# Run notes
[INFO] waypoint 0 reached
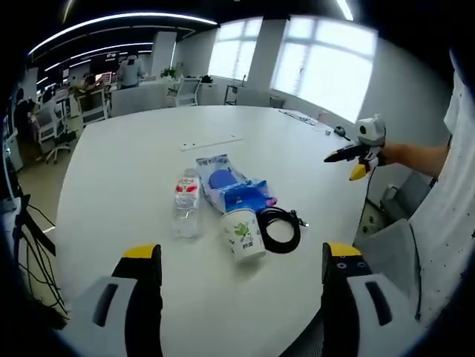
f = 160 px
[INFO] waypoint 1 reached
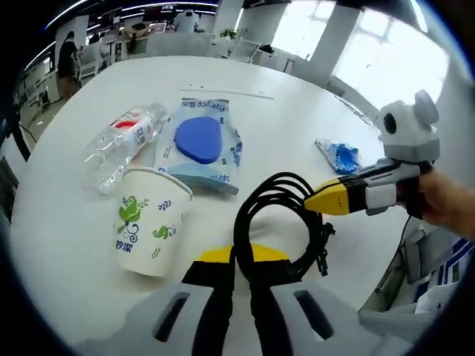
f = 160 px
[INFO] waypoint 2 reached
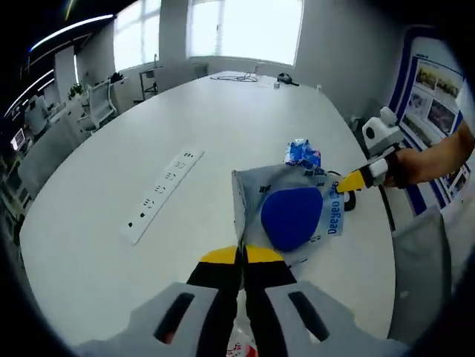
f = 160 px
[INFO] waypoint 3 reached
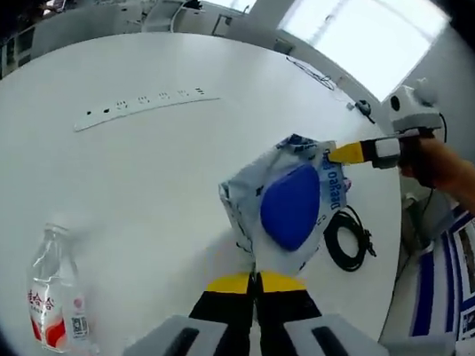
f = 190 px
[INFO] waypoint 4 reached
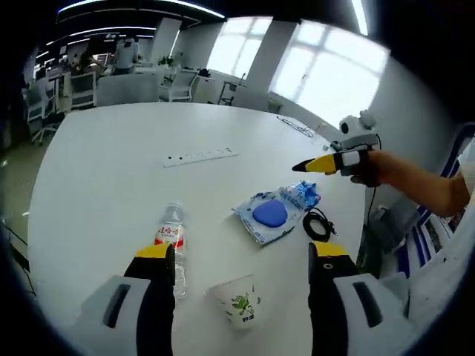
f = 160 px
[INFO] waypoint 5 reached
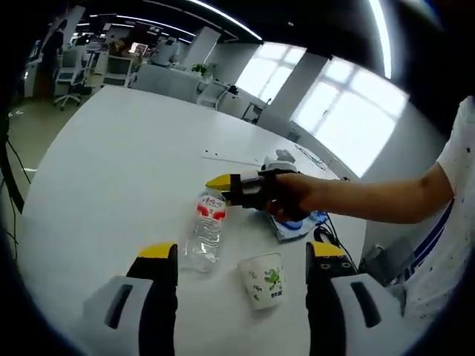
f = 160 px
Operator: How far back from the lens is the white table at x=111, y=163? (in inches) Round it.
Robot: 9
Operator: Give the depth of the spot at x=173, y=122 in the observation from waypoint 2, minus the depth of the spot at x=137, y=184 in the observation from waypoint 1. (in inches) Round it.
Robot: 16
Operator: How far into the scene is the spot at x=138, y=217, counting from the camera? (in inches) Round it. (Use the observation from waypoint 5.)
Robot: 8
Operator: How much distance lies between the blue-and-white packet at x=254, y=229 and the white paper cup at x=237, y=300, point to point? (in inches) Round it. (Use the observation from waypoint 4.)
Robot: 7
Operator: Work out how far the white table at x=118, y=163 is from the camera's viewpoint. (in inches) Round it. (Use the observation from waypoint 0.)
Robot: 15
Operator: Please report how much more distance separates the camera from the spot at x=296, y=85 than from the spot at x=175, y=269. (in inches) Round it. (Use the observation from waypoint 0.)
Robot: 83
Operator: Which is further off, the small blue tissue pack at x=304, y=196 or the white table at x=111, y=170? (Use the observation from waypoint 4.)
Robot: small blue tissue pack
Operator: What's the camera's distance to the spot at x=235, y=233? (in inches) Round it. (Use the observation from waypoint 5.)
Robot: 11
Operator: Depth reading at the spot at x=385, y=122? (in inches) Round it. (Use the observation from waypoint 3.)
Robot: 62
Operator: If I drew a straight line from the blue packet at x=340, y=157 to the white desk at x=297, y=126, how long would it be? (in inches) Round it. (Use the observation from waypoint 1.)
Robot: 5
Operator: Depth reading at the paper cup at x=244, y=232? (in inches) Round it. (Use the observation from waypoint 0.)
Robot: 9
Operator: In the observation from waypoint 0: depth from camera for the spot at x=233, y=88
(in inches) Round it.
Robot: 111
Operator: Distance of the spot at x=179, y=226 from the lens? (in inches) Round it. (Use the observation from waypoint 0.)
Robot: 10
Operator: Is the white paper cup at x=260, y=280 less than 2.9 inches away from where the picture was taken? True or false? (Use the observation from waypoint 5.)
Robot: false
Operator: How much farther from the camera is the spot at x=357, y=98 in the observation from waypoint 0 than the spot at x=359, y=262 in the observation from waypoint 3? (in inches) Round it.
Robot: 56
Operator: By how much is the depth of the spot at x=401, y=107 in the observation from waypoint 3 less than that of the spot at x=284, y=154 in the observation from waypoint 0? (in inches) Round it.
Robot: 19
